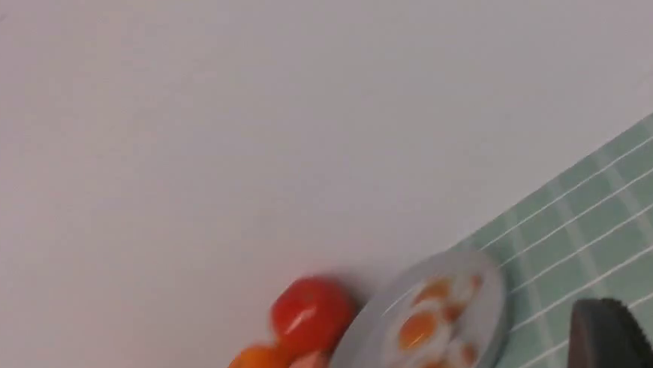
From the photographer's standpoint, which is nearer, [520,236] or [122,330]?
[520,236]

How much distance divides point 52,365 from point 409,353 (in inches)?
18.02

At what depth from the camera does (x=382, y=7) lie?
54.2 cm

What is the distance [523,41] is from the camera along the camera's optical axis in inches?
21.50

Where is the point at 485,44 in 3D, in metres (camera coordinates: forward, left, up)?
(0.550, -0.131, 0.115)

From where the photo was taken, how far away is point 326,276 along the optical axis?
689 mm

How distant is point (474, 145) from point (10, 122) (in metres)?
0.408

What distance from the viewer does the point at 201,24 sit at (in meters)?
0.564

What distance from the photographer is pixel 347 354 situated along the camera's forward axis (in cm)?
58.4

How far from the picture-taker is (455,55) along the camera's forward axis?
0.557 m

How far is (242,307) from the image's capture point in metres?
0.726

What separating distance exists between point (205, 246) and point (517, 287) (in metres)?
0.320

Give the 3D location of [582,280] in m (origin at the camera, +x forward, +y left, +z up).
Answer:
(0.458, -0.177, -0.067)

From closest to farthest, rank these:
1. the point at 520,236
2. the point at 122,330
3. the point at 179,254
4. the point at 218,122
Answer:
the point at 520,236 < the point at 218,122 < the point at 179,254 < the point at 122,330

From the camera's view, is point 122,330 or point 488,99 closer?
point 488,99

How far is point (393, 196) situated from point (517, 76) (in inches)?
6.27

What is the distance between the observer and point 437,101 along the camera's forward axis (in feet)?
1.903

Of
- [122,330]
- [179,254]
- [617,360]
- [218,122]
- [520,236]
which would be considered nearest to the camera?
[617,360]

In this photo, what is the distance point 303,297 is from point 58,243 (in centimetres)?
25.4

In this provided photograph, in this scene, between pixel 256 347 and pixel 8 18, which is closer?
pixel 8 18

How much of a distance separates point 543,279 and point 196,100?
1.069 feet

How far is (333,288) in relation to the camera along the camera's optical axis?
2.068 ft

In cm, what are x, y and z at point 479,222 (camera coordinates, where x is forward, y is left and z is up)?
(62.4, -14.3, -3.6)
